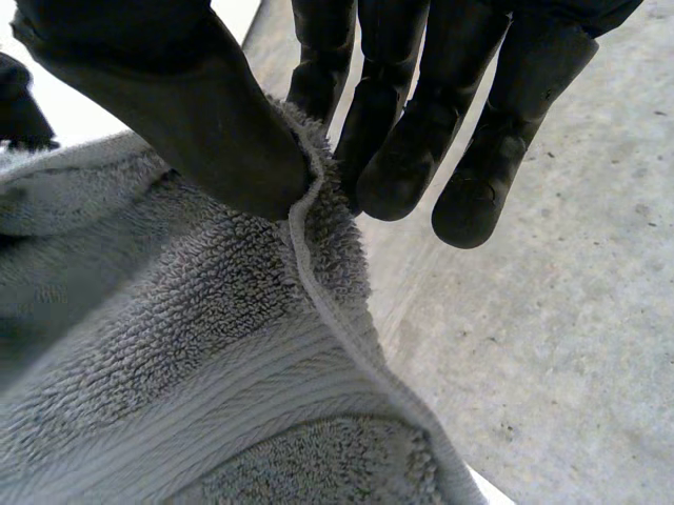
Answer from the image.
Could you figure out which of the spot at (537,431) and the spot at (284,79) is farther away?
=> The spot at (284,79)
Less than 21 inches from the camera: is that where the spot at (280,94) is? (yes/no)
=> No
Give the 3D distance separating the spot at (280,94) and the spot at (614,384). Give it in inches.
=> Approximately 28.5 inches
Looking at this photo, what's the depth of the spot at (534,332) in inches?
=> Approximately 21.6 inches
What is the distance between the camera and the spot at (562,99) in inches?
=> Approximately 21.9 inches
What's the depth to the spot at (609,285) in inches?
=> Approximately 20.1 inches
